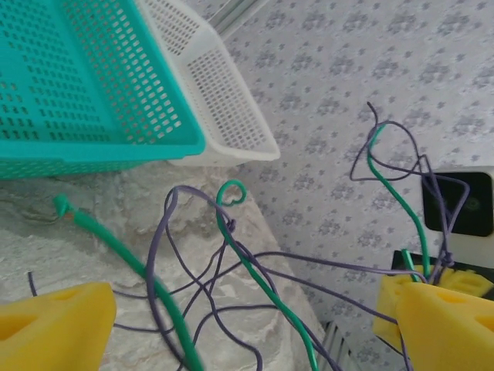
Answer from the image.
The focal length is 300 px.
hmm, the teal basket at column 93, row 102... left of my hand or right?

left

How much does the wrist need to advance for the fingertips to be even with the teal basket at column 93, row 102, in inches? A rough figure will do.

approx. 13 inches

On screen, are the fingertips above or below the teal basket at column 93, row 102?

below

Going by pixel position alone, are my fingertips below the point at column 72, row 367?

no

